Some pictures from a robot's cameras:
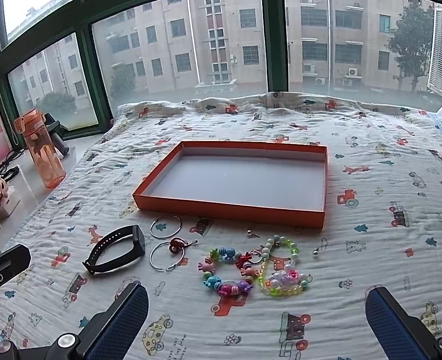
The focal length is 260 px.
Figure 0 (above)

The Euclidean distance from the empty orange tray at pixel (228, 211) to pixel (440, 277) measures 30 centimeters.
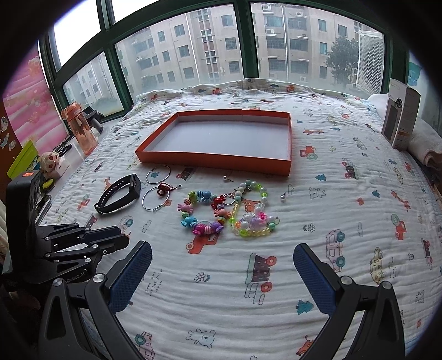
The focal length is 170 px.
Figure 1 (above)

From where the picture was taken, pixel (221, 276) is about 16 centimeters away.
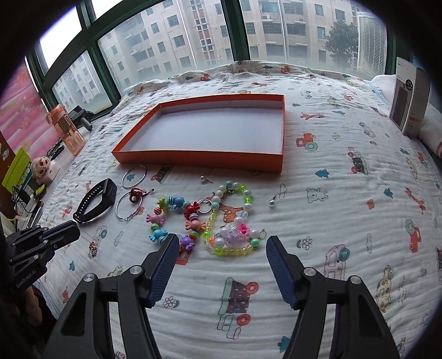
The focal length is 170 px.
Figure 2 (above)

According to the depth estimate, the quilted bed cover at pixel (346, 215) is 15 centimeters from the camera.
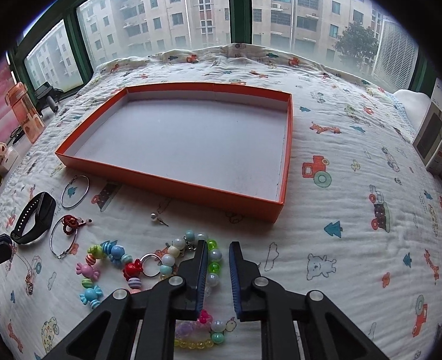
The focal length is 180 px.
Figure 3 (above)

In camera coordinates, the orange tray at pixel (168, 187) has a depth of 14 centimeters.
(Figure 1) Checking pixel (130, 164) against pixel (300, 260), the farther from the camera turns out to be pixel (130, 164).
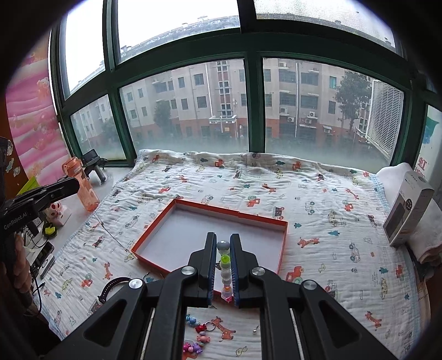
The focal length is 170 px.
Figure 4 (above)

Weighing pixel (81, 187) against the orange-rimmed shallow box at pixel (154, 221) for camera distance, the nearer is the orange-rimmed shallow box at pixel (154, 221).
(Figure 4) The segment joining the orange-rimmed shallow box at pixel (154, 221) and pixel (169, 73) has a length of 52 centimeters.
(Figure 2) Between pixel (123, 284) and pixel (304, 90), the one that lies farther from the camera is pixel (304, 90).
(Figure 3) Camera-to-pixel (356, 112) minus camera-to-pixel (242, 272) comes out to 17 centimeters.
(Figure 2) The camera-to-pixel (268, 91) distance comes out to 36 centimeters.
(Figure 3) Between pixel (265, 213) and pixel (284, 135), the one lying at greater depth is pixel (284, 135).
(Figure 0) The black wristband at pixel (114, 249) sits 36 centimeters from the camera.
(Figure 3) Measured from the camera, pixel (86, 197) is 16 centimeters away.
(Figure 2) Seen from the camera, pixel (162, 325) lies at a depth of 11 centimeters.
